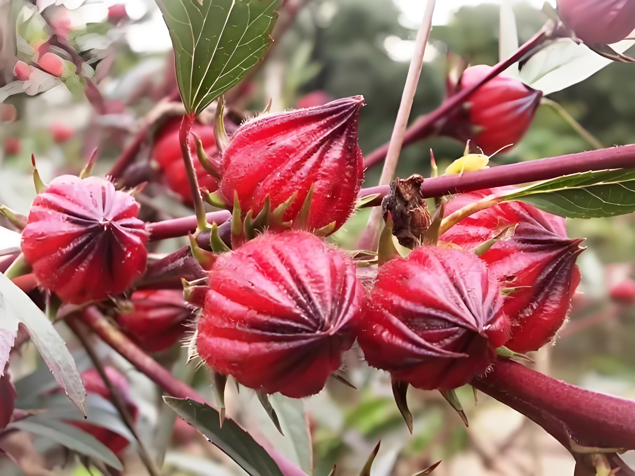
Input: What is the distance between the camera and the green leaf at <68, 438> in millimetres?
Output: 194 mm or so.
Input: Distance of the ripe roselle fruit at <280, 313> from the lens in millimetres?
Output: It's about 118 mm away.
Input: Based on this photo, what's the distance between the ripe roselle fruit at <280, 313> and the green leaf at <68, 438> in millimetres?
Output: Around 105 mm.
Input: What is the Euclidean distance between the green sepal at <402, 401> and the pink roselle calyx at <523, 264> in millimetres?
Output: That's roughly 34 mm.
